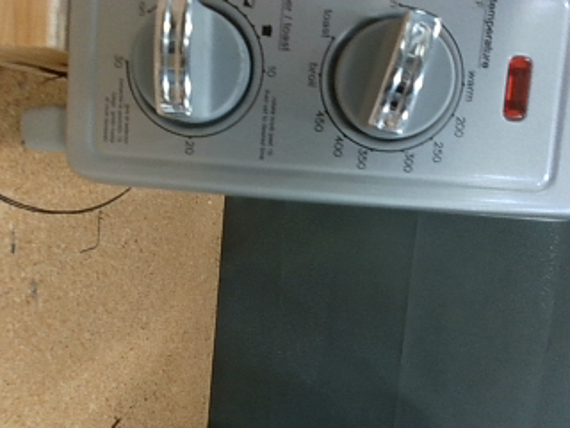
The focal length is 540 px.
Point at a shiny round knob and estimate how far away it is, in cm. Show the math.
Location: (396, 75)
Opposite edges: (337, 102), (454, 53)
Span in the image = √((454 − 337)² + (102 − 53)²) = 127 px
Real span ≈ 3.7 cm
Depth = focal length × real span ÷ span in the image = 540 × 3.7 ÷ 127 = 15.7 cm
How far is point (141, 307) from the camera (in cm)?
40.7
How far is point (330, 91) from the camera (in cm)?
16.8
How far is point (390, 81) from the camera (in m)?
0.146
